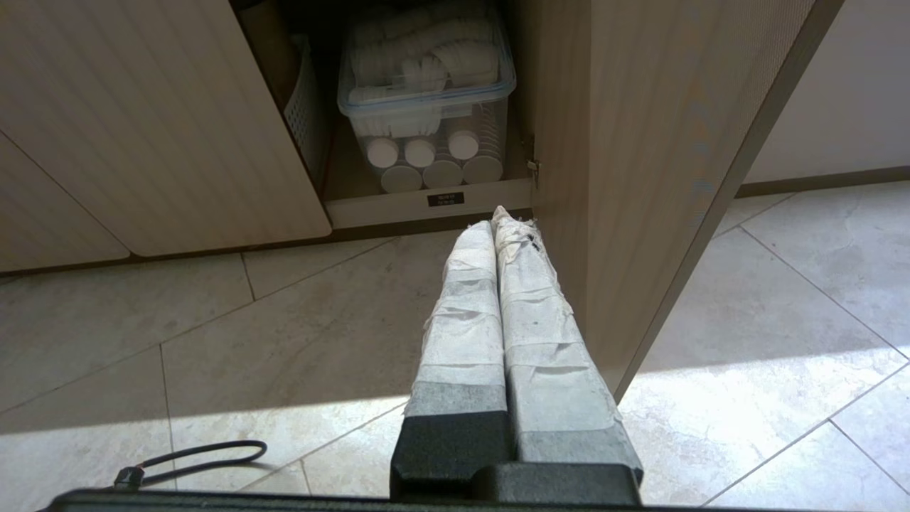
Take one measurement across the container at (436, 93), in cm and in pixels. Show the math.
Physical size ≈ 29.2 cm
Edges: (338, 105), (514, 85)
Size in pixels = √((514 − 338)² + (105 − 85)²) = 177 px
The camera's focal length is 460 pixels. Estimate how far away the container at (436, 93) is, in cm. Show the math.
Depth = focal length × physical size ÷ size in pixels = 460 × 29.2 ÷ 177 = 75.9 cm
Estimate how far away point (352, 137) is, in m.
1.04
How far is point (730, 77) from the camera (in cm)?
27.8
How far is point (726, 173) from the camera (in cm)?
29.9
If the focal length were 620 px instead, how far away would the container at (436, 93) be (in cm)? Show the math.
Depth = focal length × physical size ÷ size in pixels = 620 × 29.2 ÷ 177 = 102.3 cm
